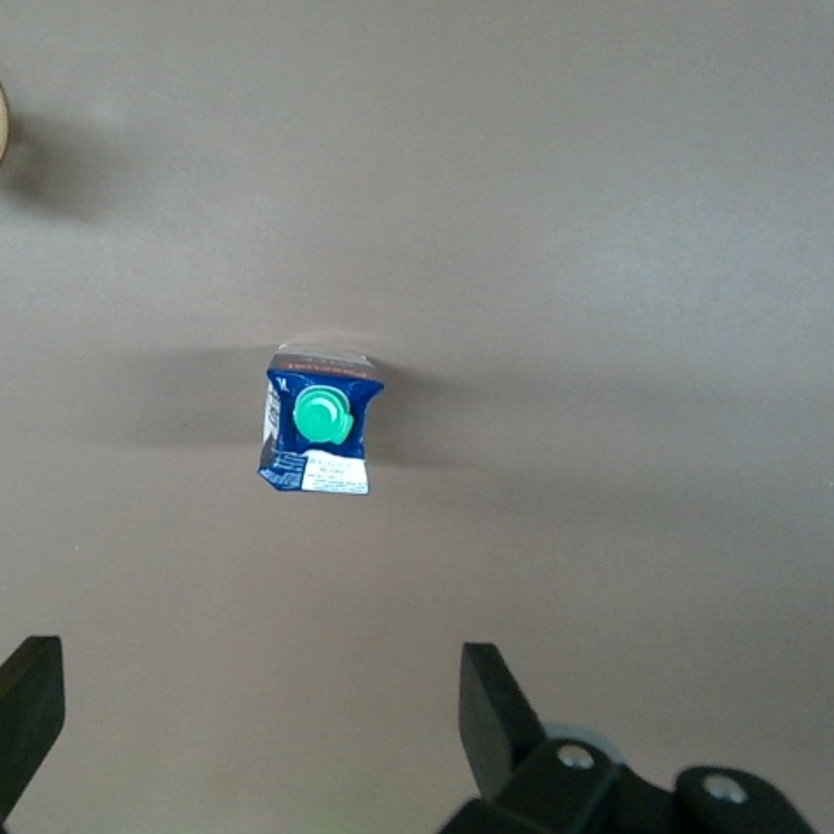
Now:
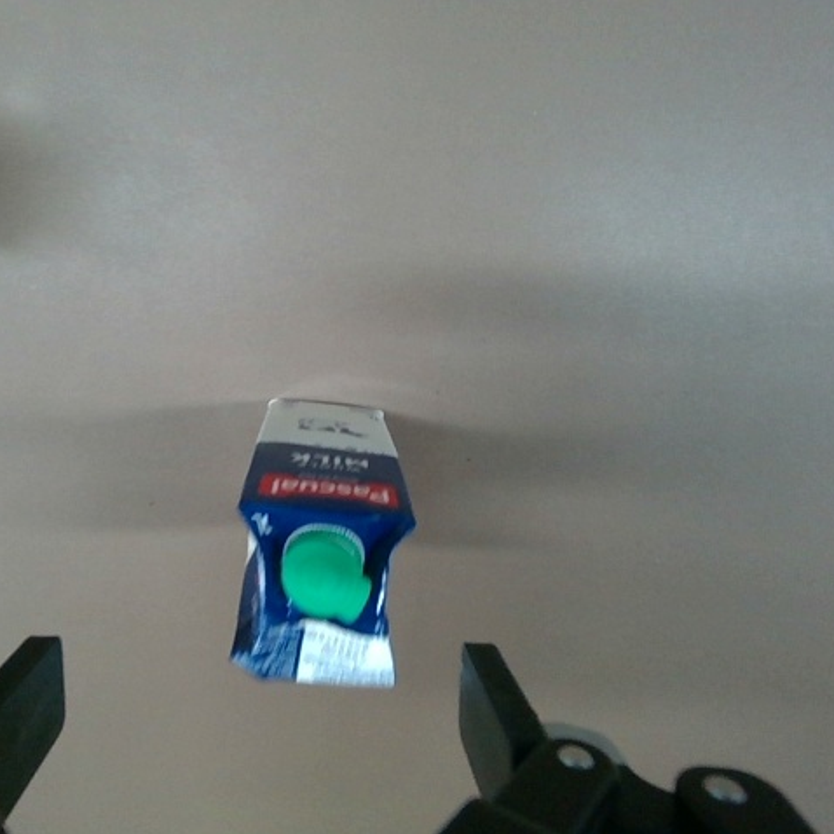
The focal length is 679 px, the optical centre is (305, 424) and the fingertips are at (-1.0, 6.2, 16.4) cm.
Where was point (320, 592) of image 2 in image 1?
[319, 425]
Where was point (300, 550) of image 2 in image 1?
[307, 401]
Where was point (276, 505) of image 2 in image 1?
[292, 373]
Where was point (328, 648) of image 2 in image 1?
[324, 468]
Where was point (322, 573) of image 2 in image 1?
[320, 414]
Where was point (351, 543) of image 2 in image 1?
[341, 398]
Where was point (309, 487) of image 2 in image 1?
[313, 367]
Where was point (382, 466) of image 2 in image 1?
[363, 367]
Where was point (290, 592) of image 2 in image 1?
[299, 426]
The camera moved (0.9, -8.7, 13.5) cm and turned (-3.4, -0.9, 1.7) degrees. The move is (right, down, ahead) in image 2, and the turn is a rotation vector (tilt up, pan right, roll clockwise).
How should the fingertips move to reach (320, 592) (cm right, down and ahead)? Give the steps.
In image 1: (319, 425)
Lens distortion: small
With the camera's turn undone = (319, 425) rotated by (3.4, 0.9, -1.7) degrees = (329, 384)
Parallax in y = 384 - 592 = -208 px
Pixels from centre = 384 - 424 = -40 px
Depth = (focal length × move down - pixels from centre × move ahead) / parallax = (679 × (-8.7) - (-40) × 13.5) / (-208) = (-5907.3 - (-540)) / (-208) = -5367.3 / (-208) = 25.8 cm
Right of the camera = (x - centre x) × depth / focal length = (320 - 305) × 25.8 / 679 = 0.6 cm
Down from the camera = (y - centre y) × depth / focal length = (592 - 424) × 25.8 / 679 = 6.4 cm
From the fingertips = (right, down, depth) - fingertips = (0.6, 6.4, 25.8) - (-1.0, 6.2, 16.4) = (1.6, 0.2, 9.4) cm
Between the fingers? no
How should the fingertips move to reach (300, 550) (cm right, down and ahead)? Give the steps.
In image 1: (307, 401)
Lens distortion: small
With the camera's turn undone = (307, 401) rotated by (3.4, 0.9, -1.7) degrees = (316, 360)
Parallax in y = 360 - 550 = -190 px
Pixels from centre = 360 - 424 = -64 px
Depth = (focal length × move down - pixels from centre × move ahead) / parallax = (679 × (-8.7) - (-64) × 13.5) / (-190) = (-5907.3 - (-864)) / (-190) = -5043.3 / (-190) = 26.5 cm
Right of the camera = (x - centre x) × depth / focal length = (300 - 305) × 26.5 / 679 = -0.2 cm
Down from the camera = (y - centre y) × depth / focal length = (550 - 424) × 26.5 / 679 = 4.9 cm
From the fingertips = (right, down, depth) - fingertips = (-0.2, 4.9, 26.5) - (-1.0, 6.2, 16.4) = (0.8, -1.3, 10.1) cm
Between the fingers? no
